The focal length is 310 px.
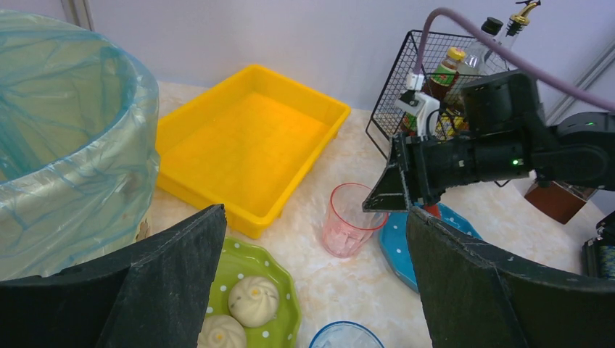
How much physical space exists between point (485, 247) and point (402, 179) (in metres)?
0.30

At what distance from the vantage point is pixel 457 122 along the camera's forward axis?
60.4 cm

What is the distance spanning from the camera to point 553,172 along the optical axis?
0.30m

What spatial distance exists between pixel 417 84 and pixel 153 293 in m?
0.39

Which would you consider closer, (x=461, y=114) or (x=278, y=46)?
(x=461, y=114)

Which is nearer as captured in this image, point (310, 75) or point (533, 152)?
point (533, 152)

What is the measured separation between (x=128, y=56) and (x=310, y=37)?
47.9 centimetres

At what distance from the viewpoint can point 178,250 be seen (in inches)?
3.92

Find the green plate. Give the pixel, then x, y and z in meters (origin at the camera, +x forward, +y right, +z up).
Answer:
(250, 265), at (0.415, -0.082, -0.122)

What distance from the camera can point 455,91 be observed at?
628mm

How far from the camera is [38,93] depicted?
0.31 meters

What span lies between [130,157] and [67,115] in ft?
0.59

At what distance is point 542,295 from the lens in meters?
0.06

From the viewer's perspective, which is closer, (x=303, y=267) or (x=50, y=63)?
(x=50, y=63)

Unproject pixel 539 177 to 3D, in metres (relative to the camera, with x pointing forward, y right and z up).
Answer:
(0.311, 0.228, -0.003)

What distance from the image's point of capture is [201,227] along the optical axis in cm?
12.0

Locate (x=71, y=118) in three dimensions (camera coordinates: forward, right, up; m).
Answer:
(0.341, -0.265, 0.061)

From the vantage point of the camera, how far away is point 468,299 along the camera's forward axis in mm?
88
